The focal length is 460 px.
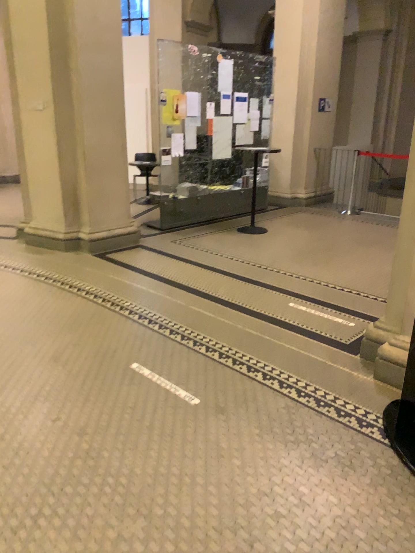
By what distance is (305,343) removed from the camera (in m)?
3.22

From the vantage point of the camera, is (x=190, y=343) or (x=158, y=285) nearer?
(x=190, y=343)

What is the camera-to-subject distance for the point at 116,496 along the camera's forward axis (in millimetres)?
1896

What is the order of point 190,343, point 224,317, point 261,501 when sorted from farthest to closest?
1. point 224,317
2. point 190,343
3. point 261,501

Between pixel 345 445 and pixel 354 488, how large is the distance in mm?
272

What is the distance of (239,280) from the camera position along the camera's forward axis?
444cm

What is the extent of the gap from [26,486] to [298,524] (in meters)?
1.14

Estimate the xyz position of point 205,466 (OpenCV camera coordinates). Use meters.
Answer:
(-0.01, 0.88, 2.07)

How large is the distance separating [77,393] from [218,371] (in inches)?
33.3

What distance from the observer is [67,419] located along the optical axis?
93.5 inches

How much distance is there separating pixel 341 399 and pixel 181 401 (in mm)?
891

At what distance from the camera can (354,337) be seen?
3.28 meters

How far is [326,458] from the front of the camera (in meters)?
2.13

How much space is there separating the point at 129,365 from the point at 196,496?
116cm

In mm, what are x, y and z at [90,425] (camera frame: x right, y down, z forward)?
(-586, 785, 2328)

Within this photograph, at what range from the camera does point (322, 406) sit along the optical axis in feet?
8.25

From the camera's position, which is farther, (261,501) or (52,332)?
(52,332)

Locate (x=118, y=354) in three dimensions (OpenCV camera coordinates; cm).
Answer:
(-58, 56, 306)

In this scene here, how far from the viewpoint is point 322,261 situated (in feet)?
16.4

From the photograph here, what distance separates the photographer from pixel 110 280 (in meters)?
4.37

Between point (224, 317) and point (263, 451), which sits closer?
point (263, 451)

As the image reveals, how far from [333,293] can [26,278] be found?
2849 mm

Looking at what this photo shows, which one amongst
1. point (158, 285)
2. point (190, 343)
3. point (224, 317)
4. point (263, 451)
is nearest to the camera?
point (263, 451)
